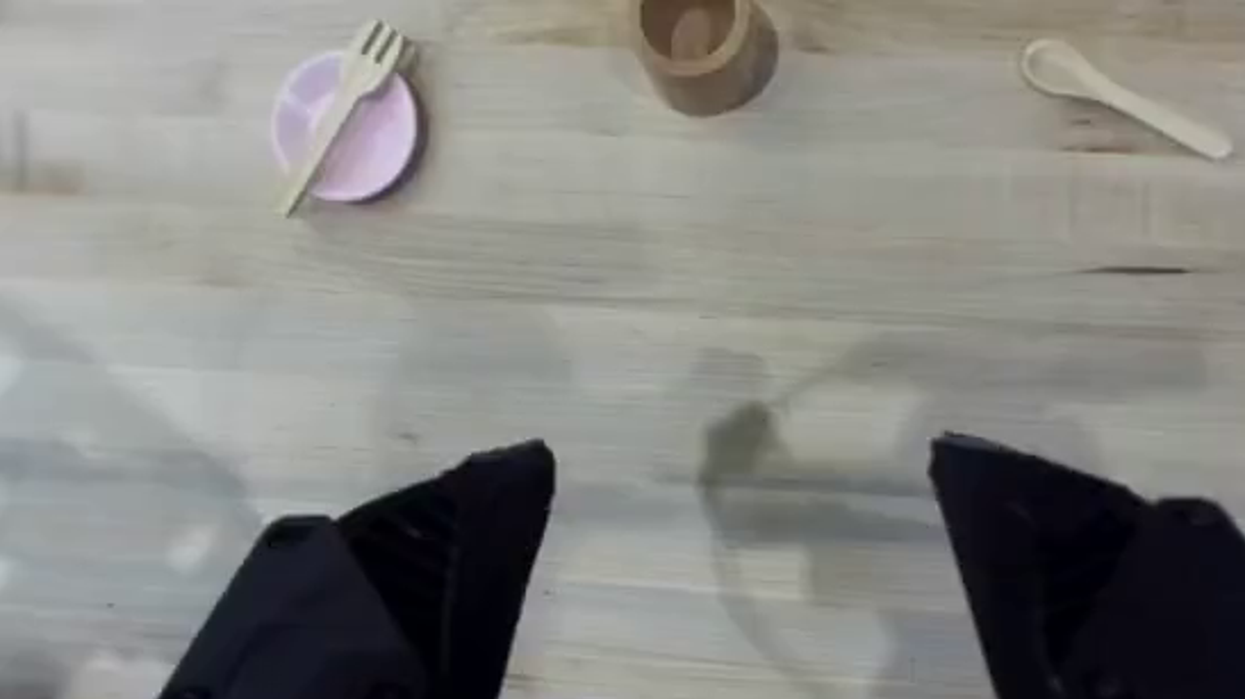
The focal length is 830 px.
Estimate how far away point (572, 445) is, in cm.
44.0
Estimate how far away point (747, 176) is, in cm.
43.1
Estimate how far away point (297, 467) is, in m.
0.452
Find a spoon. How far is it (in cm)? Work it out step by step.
Location: (1057, 69)
Opposite edges: (1025, 53), (1227, 153)
Size in the image = √((1227 - 1025)² + (153 - 53)²) = 225 px
Actual size ≈ 11.0 cm
Distance from the camera = focal length × actual size / size in the image = 830 × 11.0 / 225 = 40.6 cm
